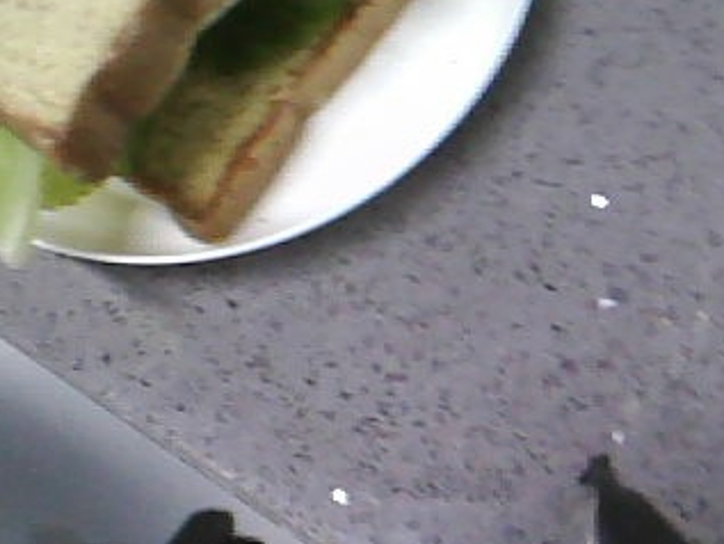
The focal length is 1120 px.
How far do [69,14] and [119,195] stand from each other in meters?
0.066

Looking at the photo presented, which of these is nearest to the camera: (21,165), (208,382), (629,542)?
(629,542)

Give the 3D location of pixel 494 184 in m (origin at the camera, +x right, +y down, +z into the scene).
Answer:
(0.034, -0.023, 0.288)

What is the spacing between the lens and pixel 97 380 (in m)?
0.289

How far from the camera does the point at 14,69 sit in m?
0.237

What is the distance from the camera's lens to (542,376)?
270 mm

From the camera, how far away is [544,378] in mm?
270

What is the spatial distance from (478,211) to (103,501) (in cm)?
109.7

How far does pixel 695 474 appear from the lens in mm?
257

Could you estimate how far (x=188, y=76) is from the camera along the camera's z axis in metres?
0.288

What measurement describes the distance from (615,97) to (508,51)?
31mm

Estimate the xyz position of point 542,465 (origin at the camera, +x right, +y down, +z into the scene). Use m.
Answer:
(0.043, 0.046, 0.264)

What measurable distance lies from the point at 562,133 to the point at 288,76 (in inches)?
2.82

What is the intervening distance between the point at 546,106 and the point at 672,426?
8.8cm

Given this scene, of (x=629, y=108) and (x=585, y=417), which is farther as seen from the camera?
(x=629, y=108)

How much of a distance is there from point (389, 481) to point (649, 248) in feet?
0.281

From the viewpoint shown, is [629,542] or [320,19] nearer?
[629,542]

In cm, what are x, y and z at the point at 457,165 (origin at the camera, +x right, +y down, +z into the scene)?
(2.5, -2.8, 29.1)

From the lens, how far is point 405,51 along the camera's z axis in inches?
11.81

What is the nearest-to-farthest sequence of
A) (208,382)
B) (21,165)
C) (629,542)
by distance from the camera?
(629,542)
(21,165)
(208,382)

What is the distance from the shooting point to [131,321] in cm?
29.3

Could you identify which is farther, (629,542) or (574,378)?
(574,378)

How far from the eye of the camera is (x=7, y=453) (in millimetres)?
1331
